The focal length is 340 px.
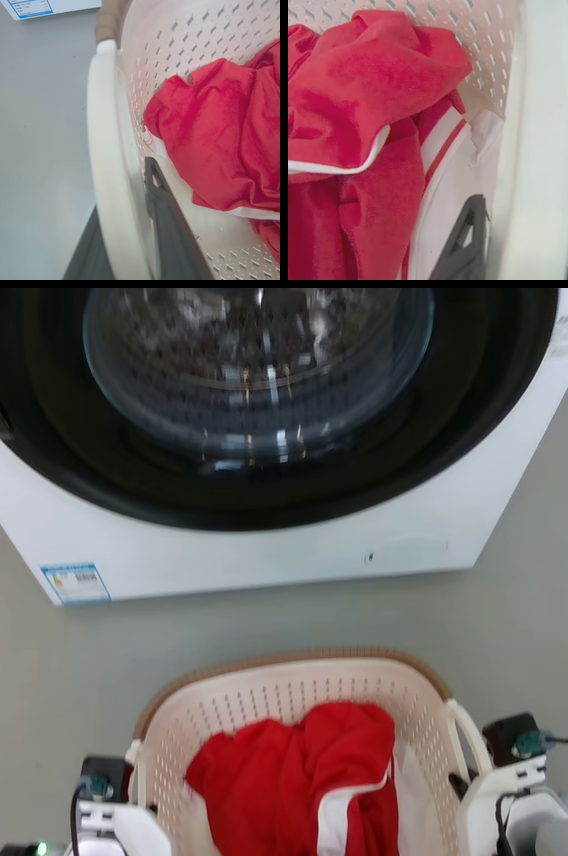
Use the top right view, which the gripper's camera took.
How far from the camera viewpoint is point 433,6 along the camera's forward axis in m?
0.18

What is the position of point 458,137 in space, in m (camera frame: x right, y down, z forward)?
(0.017, -0.001, 0.189)

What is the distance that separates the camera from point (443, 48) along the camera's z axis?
0.603ft

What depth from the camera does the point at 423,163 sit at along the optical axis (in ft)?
0.58

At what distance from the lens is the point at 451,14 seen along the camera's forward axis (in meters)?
0.18

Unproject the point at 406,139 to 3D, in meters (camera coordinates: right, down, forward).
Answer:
(-0.010, 0.000, 0.170)

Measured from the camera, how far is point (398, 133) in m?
0.17

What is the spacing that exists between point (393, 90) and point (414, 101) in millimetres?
11

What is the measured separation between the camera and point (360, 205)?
0.496 feet

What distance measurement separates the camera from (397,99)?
15.5 cm

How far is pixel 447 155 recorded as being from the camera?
0.18 metres

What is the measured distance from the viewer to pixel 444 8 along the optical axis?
0.18m

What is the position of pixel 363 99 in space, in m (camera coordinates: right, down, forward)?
(-0.026, -0.016, 0.149)
